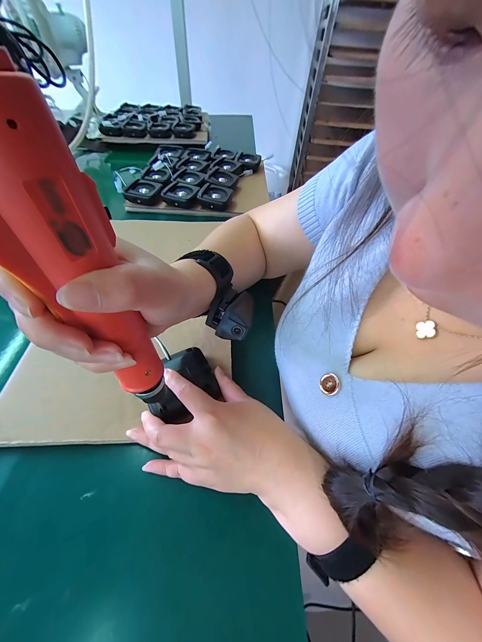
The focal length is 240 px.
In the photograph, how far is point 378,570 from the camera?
16.7 centimetres

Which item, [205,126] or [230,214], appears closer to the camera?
[230,214]

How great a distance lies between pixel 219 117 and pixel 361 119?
72.6 centimetres

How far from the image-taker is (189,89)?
36.97 inches

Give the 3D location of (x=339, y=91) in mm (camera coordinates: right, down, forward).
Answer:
(477, -1106, 1171)

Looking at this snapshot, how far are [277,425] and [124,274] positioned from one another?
7.11 inches

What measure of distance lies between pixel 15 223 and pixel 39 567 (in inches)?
40.15

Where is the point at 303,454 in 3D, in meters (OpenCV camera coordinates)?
(0.050, 0.108, 0.197)

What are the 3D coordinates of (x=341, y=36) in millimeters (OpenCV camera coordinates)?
(444, -1262, 1077)

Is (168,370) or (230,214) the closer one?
(168,370)

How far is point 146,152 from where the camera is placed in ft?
2.533

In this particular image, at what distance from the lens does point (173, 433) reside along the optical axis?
0.208 meters

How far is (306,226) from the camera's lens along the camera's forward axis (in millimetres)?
271

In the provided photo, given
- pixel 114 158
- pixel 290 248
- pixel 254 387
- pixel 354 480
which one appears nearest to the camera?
pixel 354 480

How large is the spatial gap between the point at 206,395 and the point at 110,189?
1.132m

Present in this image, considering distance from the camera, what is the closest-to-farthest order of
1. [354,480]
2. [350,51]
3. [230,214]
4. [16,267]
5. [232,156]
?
[16,267] → [354,480] → [230,214] → [232,156] → [350,51]

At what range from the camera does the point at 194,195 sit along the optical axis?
0.503 meters

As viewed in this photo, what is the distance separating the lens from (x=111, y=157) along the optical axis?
30.81 inches

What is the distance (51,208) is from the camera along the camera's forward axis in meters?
0.092

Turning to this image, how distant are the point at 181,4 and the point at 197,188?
31.65 inches

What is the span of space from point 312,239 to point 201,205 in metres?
0.323

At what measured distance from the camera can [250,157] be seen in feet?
2.153

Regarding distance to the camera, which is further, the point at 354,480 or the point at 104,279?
the point at 354,480
